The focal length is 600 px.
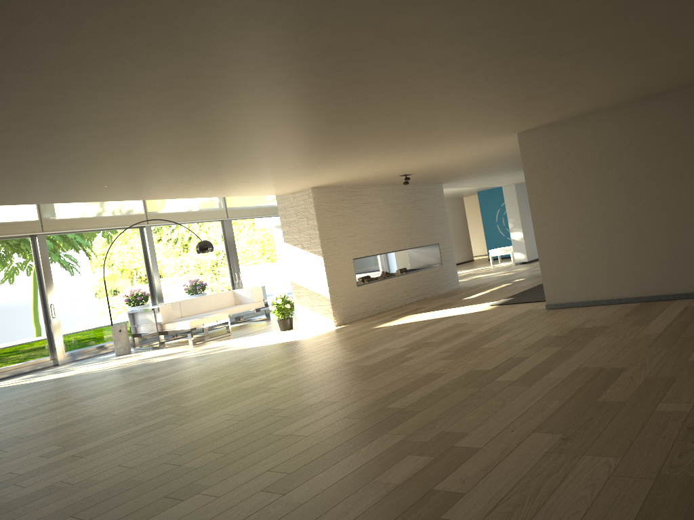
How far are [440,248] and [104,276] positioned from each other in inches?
230

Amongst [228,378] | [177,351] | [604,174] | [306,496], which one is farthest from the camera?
[177,351]

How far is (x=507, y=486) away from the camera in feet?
7.42

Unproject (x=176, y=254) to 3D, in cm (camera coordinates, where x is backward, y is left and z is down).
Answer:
(-1128, 320, 5)

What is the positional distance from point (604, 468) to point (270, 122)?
117 inches

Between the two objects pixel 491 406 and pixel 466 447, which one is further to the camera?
pixel 491 406

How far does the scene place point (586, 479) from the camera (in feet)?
7.23

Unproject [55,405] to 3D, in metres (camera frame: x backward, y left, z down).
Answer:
(-5.76, 2.79, 1.47)

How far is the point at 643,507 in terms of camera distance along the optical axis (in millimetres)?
1933

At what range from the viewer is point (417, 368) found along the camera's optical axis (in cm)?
464

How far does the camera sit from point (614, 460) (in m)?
2.33

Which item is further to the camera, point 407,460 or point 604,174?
point 604,174

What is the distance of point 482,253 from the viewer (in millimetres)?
23033

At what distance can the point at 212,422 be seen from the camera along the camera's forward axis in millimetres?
4030

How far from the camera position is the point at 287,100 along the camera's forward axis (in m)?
3.68

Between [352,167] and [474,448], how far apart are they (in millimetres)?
4737

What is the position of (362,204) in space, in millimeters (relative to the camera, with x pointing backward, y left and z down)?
(-9148, -242, -723)

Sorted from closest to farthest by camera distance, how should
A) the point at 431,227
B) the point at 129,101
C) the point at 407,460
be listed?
the point at 407,460
the point at 129,101
the point at 431,227

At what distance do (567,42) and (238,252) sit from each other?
9760 mm

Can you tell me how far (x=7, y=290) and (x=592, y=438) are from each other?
894 cm

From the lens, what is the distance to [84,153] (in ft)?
13.6

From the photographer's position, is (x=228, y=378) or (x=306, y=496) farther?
(x=228, y=378)

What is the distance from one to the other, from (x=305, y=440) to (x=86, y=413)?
274 cm
